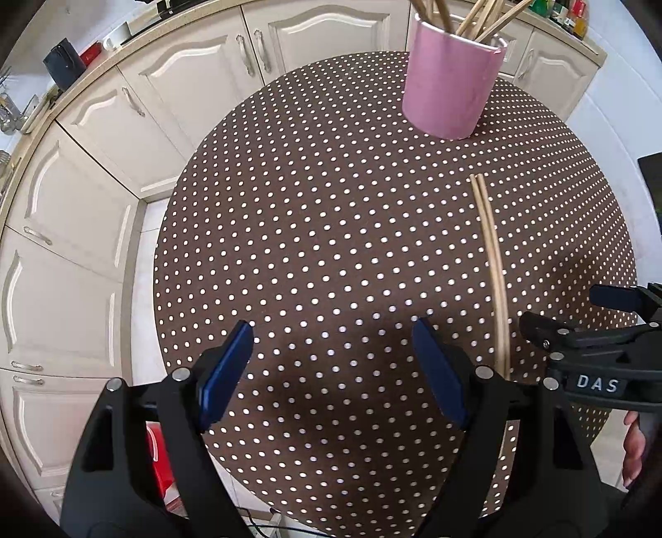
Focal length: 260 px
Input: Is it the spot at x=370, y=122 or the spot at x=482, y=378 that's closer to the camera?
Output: The closer one is the spot at x=482, y=378.
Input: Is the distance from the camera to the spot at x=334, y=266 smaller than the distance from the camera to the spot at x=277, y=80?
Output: Yes.
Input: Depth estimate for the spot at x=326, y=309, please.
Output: It's about 0.168 metres away.
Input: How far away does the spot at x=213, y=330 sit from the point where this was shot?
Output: Roughly 0.167 metres from the viewpoint.
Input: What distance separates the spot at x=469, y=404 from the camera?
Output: Its depth is about 0.062 metres.
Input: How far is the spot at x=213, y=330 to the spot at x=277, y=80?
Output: Roughly 0.294 metres.
